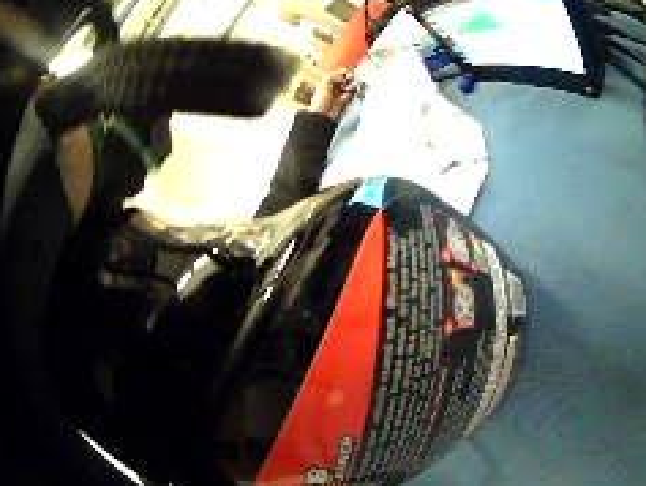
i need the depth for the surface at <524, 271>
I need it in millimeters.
81 millimeters from the camera.
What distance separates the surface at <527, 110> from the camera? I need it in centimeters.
Approximately 8.4 centimeters.
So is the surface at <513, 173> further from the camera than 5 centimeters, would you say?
Yes.
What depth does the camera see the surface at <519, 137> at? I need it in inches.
The depth is 3.6 inches.
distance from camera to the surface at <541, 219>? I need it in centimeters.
7.6 centimeters, roughly.
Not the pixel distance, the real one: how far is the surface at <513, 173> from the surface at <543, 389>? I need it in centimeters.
They're about 13.2 centimeters apart.
